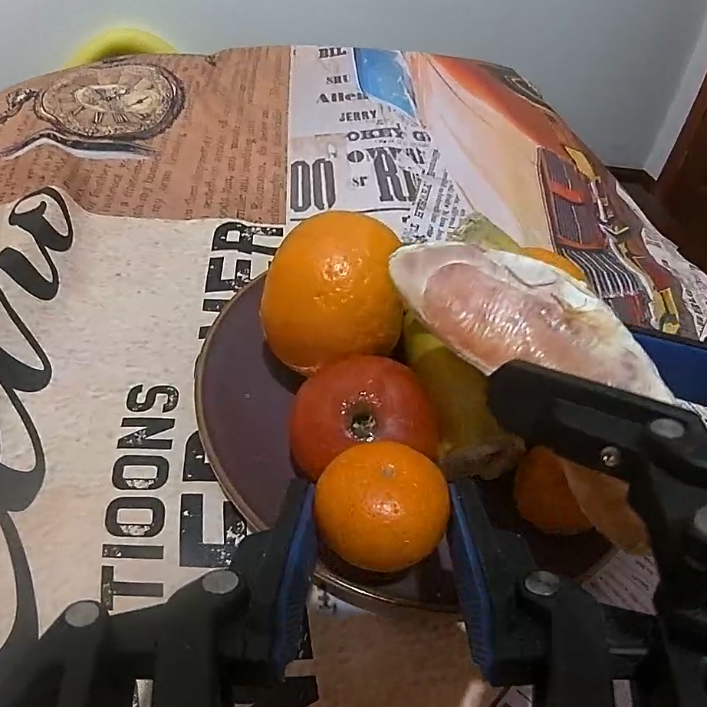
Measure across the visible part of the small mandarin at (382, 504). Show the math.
True size ≈ 3.2 cm
Opposite edges: (372, 441), (394, 573)
Apparent size = sqrt((394 - 372)^2 + (573 - 441)^2) = 134 px
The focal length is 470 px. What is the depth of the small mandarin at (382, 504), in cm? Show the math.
Distance from the camera = focal length * true size / apparent size = 470 * 3.2 / 134 = 11.2 cm
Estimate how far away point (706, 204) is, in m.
1.58
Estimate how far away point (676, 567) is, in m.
0.05
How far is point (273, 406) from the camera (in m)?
0.18
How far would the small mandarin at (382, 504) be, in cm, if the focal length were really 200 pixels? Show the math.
Distance from the camera = focal length * true size / apparent size = 200 * 3.2 / 134 = 4.8 cm
